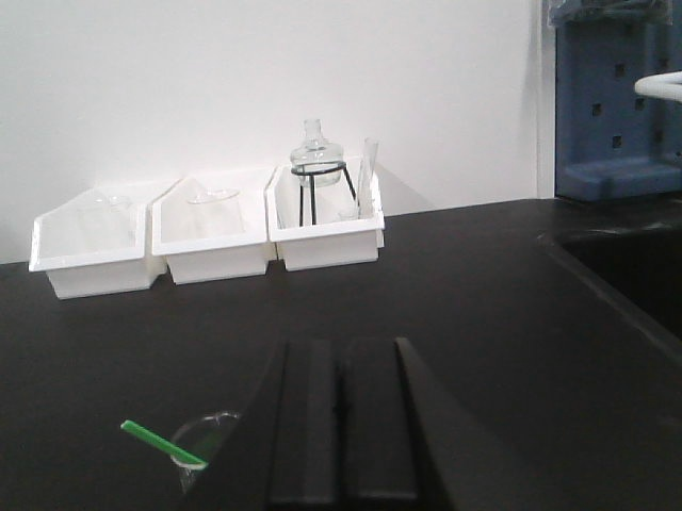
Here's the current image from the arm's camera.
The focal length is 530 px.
Input: Which one is closer up, the surface at <453, 309> or the surface at <537, 391>?
A. the surface at <537, 391>
B. the surface at <453, 309>
Output: A. the surface at <537, 391>
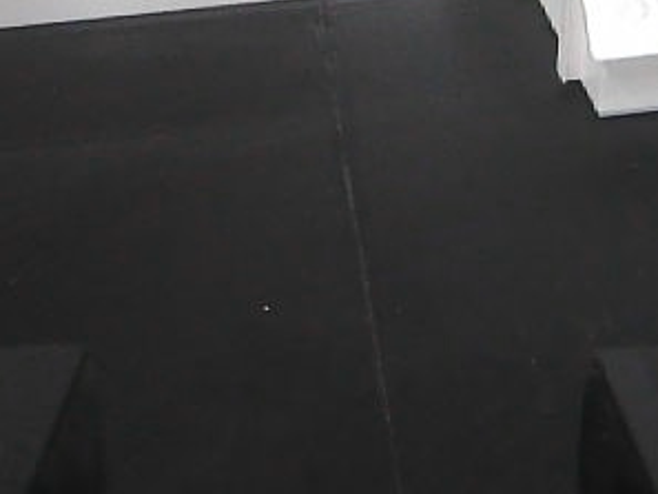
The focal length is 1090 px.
Input: Which one is closer up, the surface at <47, 74> or the surface at <535, 422>?
A. the surface at <535, 422>
B. the surface at <47, 74>
Output: A. the surface at <535, 422>
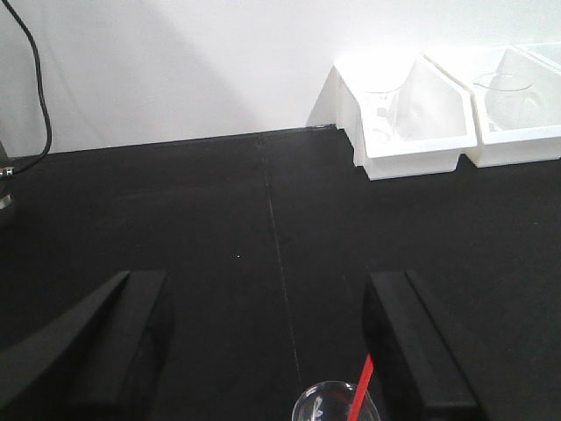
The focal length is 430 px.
Input: Which one is closer up, the surface at <401, 54> or the surface at <515, 319>?
A. the surface at <515, 319>
B. the surface at <401, 54>
Output: A. the surface at <515, 319>
